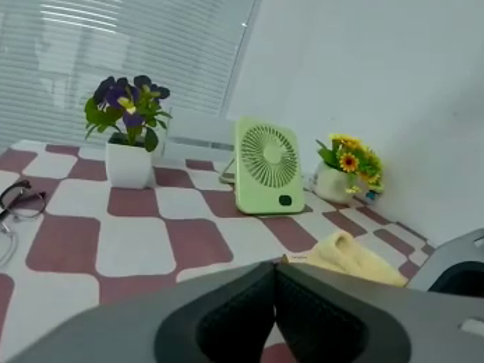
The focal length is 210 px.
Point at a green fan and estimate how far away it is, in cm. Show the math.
Location: (269, 168)
Endpoints: (269, 123), (269, 214)
Size in pixels = 214 - 123 = 91 px
Real size ~ 16.2 cm
Distance from the camera = focal length * real size / size in pixels = 210 * 16.2 / 91 = 37.4 cm
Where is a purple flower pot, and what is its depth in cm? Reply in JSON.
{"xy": [127, 136], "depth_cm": 25.2}
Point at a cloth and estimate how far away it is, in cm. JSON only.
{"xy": [352, 258], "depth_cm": 14.6}
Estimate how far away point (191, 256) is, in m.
0.196
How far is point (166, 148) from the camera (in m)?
0.717
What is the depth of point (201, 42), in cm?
69.9
